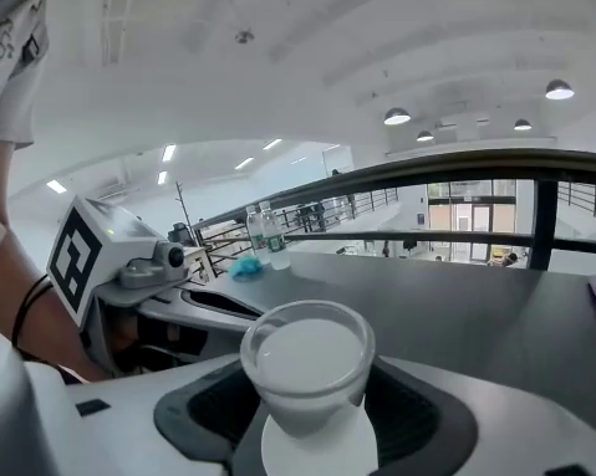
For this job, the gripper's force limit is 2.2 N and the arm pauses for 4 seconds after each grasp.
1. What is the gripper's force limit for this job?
The gripper's force limit is 2.2 N.
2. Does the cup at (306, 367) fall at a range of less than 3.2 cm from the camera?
No
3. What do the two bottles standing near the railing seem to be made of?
They seem to be made of clear plastic.
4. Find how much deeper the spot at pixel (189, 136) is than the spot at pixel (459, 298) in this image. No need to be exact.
233 cm
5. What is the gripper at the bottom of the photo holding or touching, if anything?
A clear cup with something white inside
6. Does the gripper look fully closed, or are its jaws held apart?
Held apart, around an object
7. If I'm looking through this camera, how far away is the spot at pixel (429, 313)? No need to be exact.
26 cm
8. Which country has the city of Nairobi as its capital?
Nairobi is the capital of Kenya.
